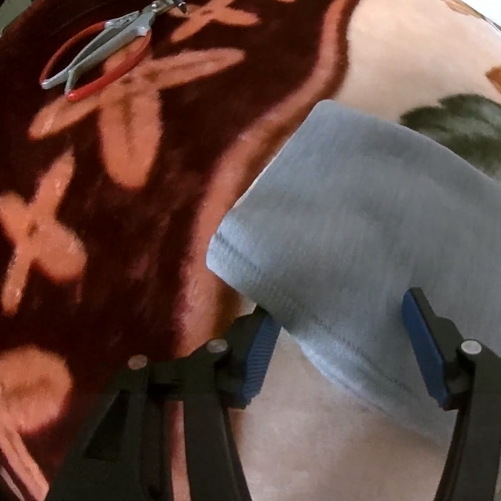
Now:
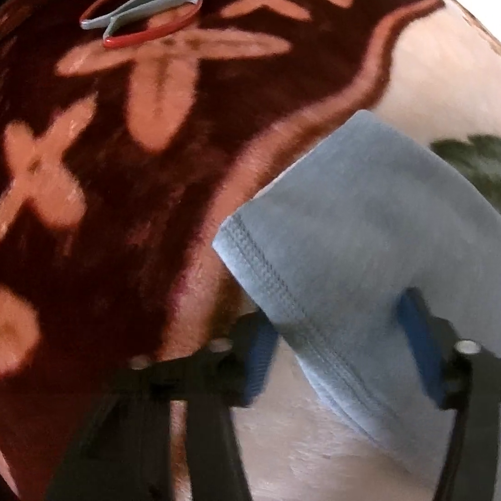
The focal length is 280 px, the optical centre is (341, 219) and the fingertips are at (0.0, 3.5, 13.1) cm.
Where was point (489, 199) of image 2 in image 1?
[471, 160]
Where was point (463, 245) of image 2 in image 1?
[449, 214]
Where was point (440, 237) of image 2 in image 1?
[424, 211]
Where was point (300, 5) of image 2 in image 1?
[246, 11]
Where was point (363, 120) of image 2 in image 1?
[324, 111]
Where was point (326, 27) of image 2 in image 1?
[275, 26]
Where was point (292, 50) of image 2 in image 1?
[246, 58]
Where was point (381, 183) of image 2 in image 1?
[354, 169]
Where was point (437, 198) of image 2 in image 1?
[415, 172]
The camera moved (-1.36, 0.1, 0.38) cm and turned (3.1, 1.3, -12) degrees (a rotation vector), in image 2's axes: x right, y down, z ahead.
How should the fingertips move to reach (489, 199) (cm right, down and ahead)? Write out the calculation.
Match in image 1: (471, 160)
Lens distortion: too large to triangulate
Depth ≈ 20.2 cm
Right of the camera ≈ 11.9 cm
Down from the camera ≈ -1.6 cm
Offset = (right, down, depth) − fingertips = (11.9, -1.6, 20.2) − (0.0, 3.5, 13.1) = (11.9, -5.1, 7.1) cm
Between the fingers? no
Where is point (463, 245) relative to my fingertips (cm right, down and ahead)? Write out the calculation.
Match in image 1: (449, 214)
Lens distortion: too large to triangulate
Depth ≈ 14.0 cm
Right of the camera ≈ 6.5 cm
Down from the camera ≈ 1.4 cm
Offset = (right, down, depth) − fingertips = (6.5, 1.4, 14.0) − (0.0, 3.5, 13.1) = (6.5, -2.1, 0.9) cm
Between the fingers? no
